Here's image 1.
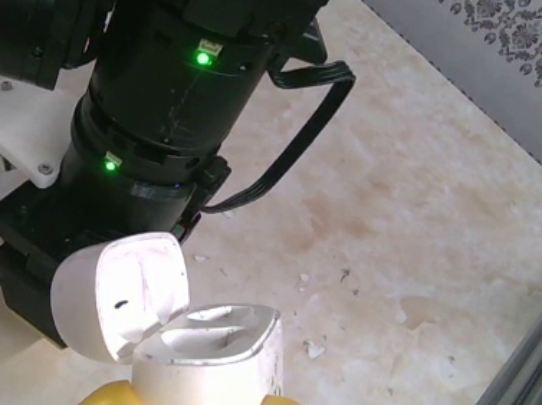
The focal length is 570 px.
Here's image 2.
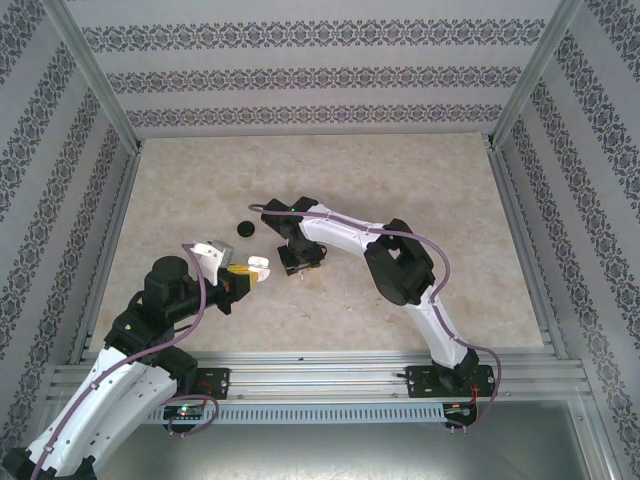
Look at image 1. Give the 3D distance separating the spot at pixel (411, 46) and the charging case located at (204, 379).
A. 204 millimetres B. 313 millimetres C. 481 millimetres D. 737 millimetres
D. 737 millimetres
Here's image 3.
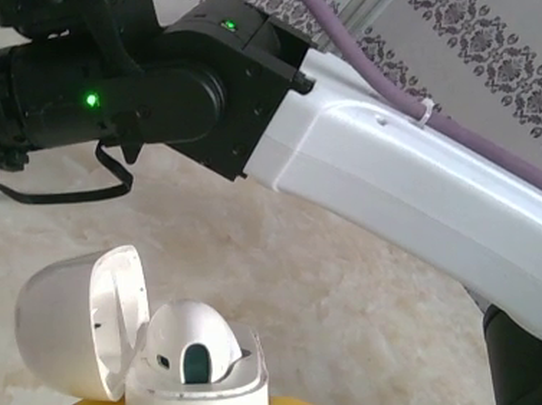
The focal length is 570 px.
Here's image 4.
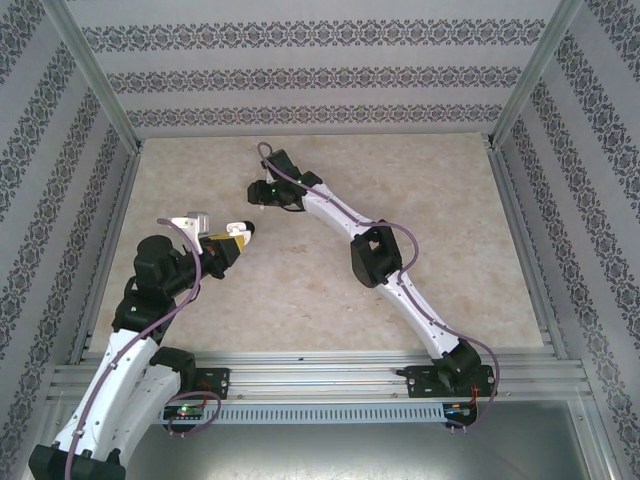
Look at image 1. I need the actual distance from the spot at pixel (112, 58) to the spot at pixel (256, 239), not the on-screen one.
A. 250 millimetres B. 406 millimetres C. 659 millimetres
A. 250 millimetres
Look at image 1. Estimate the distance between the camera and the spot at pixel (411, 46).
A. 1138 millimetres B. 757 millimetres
B. 757 millimetres
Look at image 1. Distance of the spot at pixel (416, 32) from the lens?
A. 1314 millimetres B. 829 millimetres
B. 829 millimetres
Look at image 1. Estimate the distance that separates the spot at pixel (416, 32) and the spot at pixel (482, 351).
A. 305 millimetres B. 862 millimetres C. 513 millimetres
C. 513 millimetres
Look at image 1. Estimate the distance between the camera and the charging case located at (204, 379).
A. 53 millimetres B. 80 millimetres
B. 80 millimetres
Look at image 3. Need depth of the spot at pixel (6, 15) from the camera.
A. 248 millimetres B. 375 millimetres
A. 248 millimetres
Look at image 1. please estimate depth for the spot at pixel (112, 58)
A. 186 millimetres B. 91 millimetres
A. 186 millimetres
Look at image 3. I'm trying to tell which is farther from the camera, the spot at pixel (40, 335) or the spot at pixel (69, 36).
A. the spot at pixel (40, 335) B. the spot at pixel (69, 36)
B. the spot at pixel (69, 36)
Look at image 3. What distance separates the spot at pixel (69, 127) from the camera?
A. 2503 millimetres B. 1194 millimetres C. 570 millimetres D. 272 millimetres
D. 272 millimetres
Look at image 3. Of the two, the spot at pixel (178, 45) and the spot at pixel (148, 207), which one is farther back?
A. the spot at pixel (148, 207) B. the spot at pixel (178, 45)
A. the spot at pixel (148, 207)
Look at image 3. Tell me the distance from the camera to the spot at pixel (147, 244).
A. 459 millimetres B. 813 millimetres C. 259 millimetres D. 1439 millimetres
A. 459 millimetres
